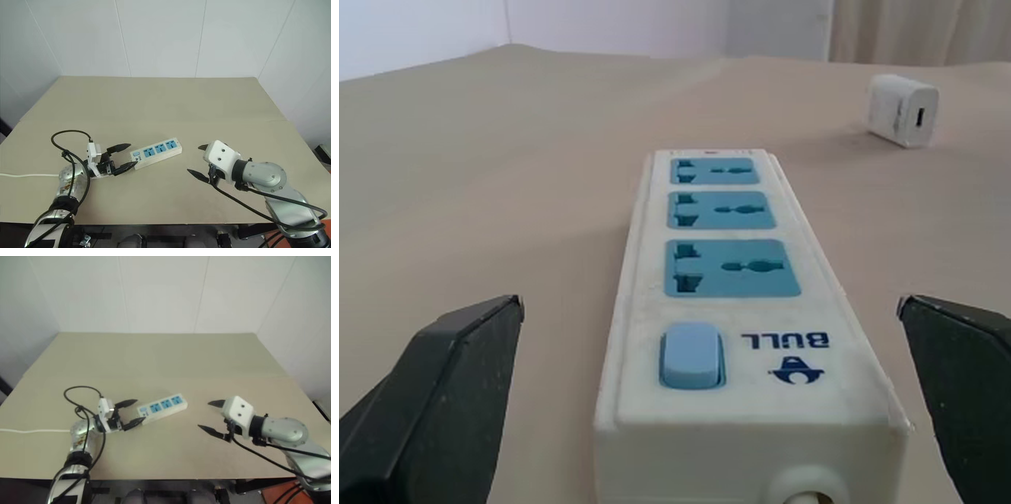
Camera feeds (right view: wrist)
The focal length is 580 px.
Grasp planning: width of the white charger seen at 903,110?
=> I'd say 4.3 cm.
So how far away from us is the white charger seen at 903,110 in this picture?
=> Roughly 33.7 cm from the viewpoint.
